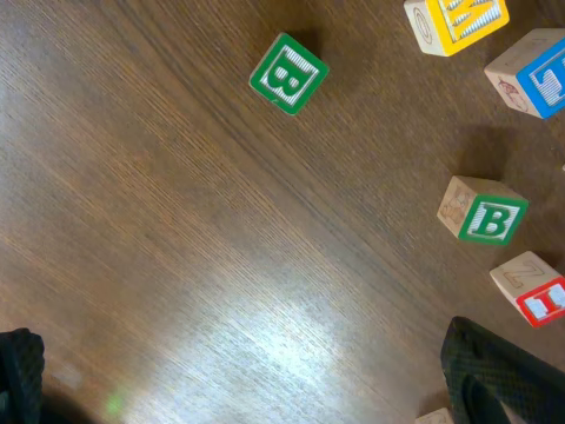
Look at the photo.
### What forward distance along the approach axis separates the fingertips from the wooden block at pixel <549, 70>, in mm?
122mm

### Across and up/down, how far is the wooden block at pixel <549, 70> from where the TCP is pointing, in mm?
152mm to the right and 54mm up

